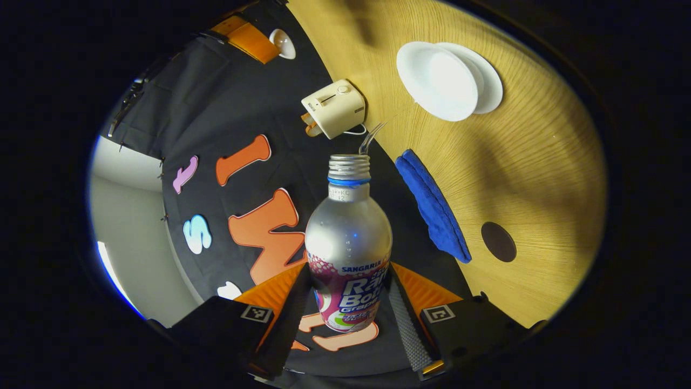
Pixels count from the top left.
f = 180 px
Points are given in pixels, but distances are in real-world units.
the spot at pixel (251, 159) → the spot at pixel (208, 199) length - 318 mm
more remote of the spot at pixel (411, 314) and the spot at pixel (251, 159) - the spot at pixel (251, 159)
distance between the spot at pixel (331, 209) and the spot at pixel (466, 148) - 188 mm
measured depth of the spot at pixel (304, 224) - 538 mm
